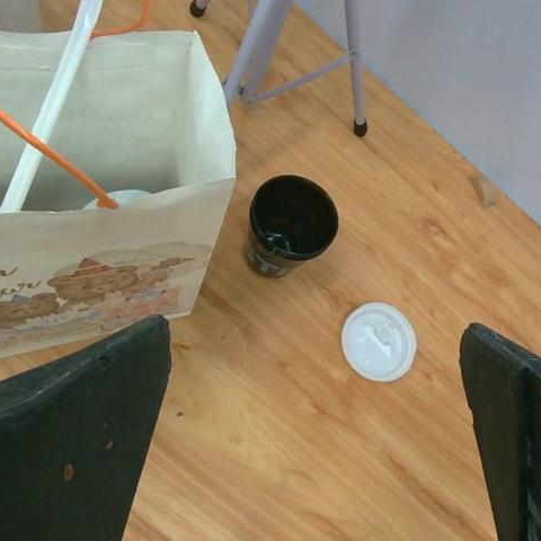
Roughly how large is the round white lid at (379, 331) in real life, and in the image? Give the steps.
Actual span: about 9.3 cm
Edge pixels: (379, 302), (379, 381)
Span in pixels = 381 - 302 = 79 px
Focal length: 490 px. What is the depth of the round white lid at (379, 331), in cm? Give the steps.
Distance from the camera = focal length * actual span / span in pixels = 490 * 9.3 / 79 = 57.7 cm
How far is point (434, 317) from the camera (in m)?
0.625
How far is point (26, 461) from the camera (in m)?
0.080
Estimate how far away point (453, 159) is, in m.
0.745
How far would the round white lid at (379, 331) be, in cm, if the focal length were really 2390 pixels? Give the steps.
Distance from the camera = focal length * actual span / span in pixels = 2390 * 9.3 / 79 = 281.4 cm
